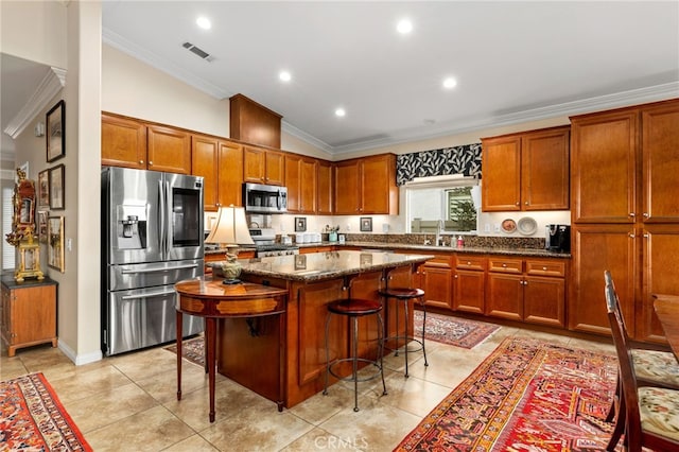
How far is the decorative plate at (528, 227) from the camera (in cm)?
482.4
